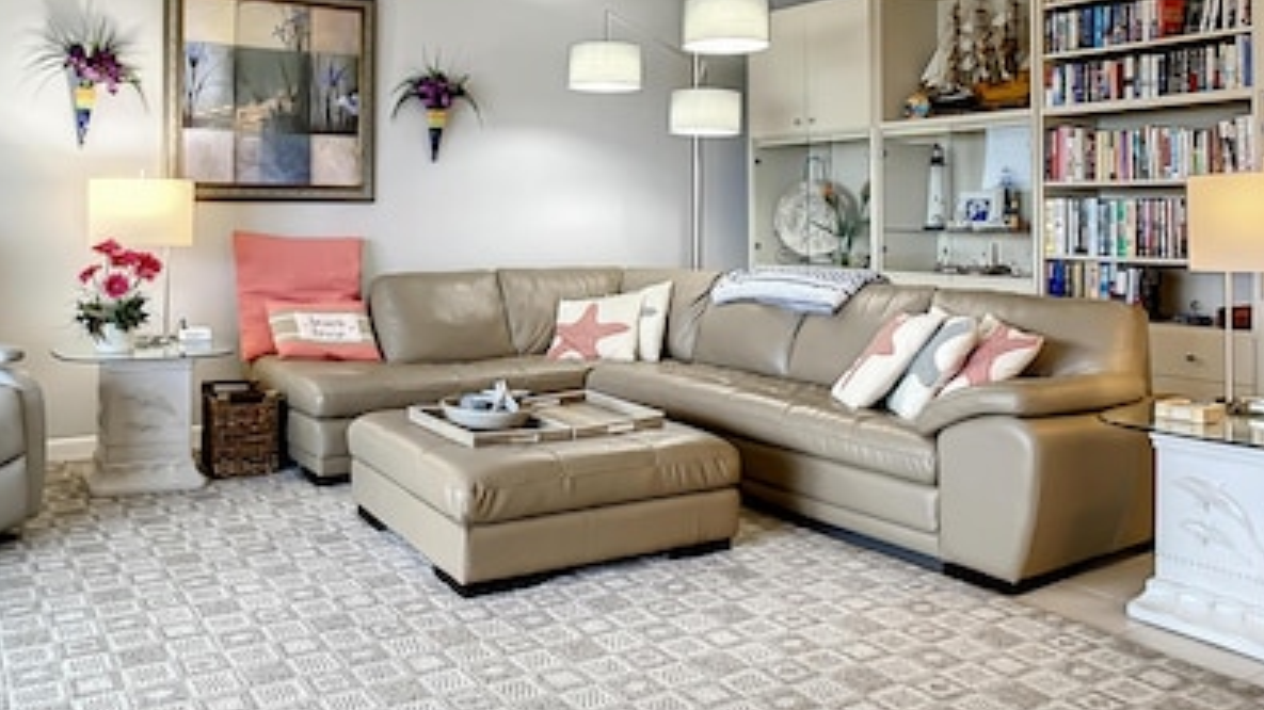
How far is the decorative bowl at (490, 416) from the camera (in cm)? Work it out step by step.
Endpoints: (441, 410), (529, 419)
True span ~ 29.1 cm
Apparent span = sqrt((529 - 441)**2 + (419 - 410)**2) = 88 px
Focal length ~ 1050 px
Distance = focal length * true span / apparent span = 1050 * 29.1 / 88 = 347.2 cm
